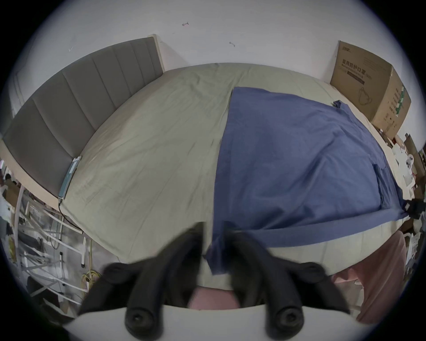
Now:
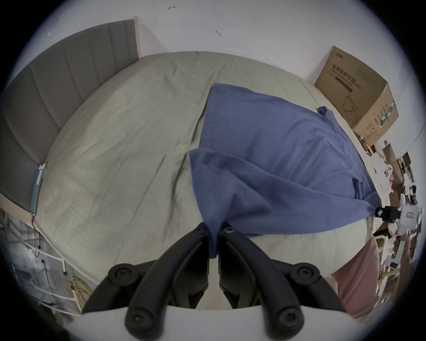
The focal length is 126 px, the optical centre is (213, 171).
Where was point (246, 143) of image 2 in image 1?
[264, 131]
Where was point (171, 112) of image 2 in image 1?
[199, 111]
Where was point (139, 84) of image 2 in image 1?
[168, 92]
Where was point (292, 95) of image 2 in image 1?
[307, 93]
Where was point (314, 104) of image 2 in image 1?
[328, 99]
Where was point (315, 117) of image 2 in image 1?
[330, 109]
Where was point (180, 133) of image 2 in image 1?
[208, 126]
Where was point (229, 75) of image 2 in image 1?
[247, 80]
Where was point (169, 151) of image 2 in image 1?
[199, 138]
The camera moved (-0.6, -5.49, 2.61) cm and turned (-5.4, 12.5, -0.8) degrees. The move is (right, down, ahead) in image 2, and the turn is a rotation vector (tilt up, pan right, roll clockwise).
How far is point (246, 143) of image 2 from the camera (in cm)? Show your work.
Same point in image 1: (264, 131)
Lens distortion: too large to triangulate
Estimated depth ≈ 22.2 cm
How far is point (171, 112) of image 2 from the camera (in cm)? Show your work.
Same point in image 1: (199, 111)
Lens distortion: too large to triangulate
Estimated depth ≈ 25.0 cm
